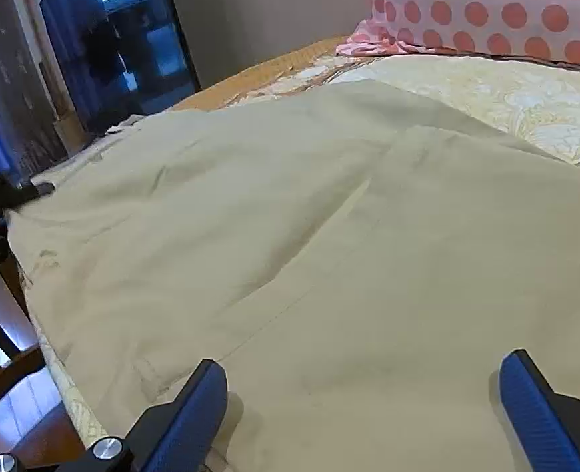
Depth-wise, of the spot at (553,424) and the spot at (543,231), the nearer is the spot at (553,424).
Of the spot at (444,298) and the spot at (267,55), the one nearer the lens is the spot at (444,298).
Subtracting the depth of the spot at (495,429) from that of the spot at (408,326) gives 0.037 meters.
In camera coordinates, the spot at (94,43) has a depth of 1.028 meters.
The spot at (495,429) and the spot at (267,55) are 0.917 meters apart.
